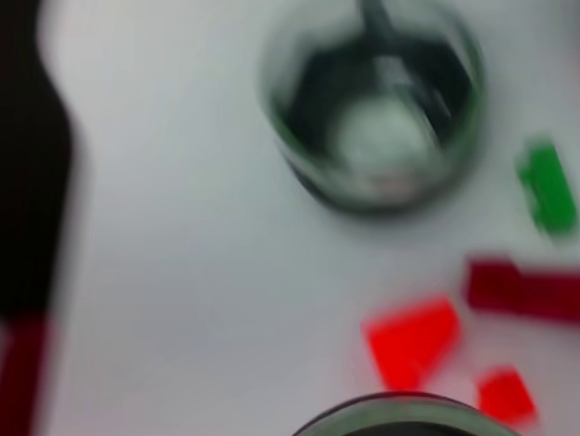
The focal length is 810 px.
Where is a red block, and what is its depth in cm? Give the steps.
Location: (409, 340)
Edge pixels: (375, 362), (459, 330)
Apparent span = √((459 − 375)² + (362 − 330)²) = 90 px
Real span ≈ 3.2 cm
Distance = focal length × real span ÷ apparent span = 810 × 3.2 ÷ 90 = 28.8 cm
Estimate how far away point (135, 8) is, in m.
0.352
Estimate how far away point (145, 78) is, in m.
0.338
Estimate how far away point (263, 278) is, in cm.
30.1
